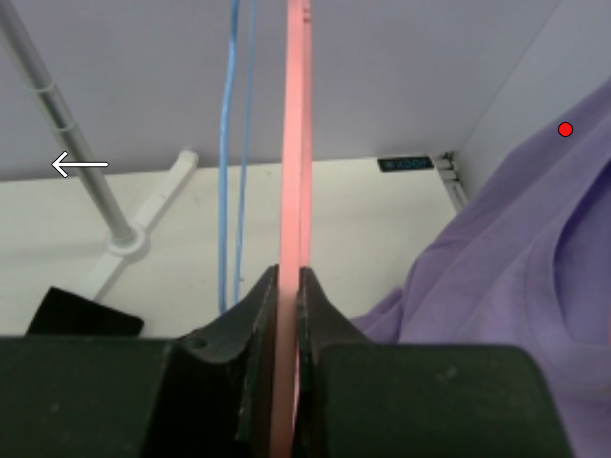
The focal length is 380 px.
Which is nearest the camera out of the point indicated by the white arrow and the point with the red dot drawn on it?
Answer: The point with the red dot drawn on it.
